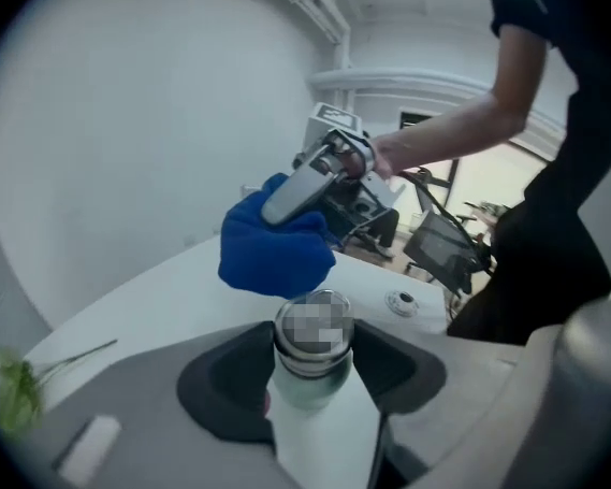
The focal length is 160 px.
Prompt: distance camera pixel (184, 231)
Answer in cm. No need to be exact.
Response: approx. 113cm

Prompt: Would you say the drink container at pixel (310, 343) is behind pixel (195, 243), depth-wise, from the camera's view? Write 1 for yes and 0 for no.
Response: 0

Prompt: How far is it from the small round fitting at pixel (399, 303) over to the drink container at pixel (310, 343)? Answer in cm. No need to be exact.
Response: approx. 27cm

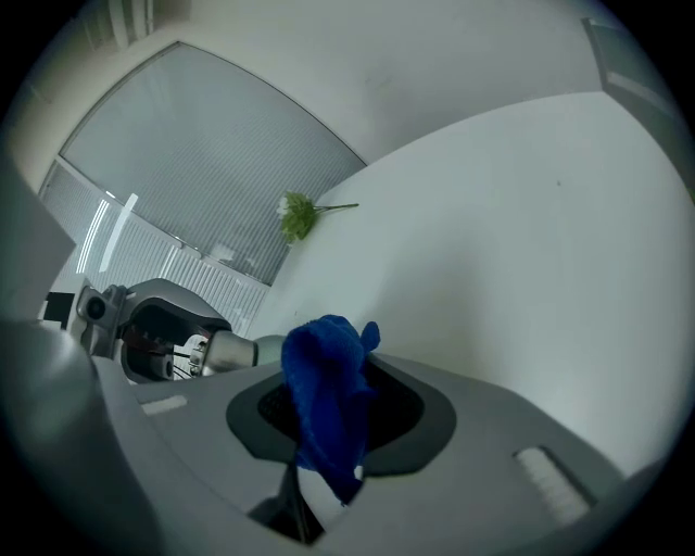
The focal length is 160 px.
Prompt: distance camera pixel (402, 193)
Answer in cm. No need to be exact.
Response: approx. 22cm

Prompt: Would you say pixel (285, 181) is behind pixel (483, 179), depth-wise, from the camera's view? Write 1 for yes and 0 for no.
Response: 1

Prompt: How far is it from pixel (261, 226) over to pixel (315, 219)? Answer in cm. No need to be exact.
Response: approx. 41cm

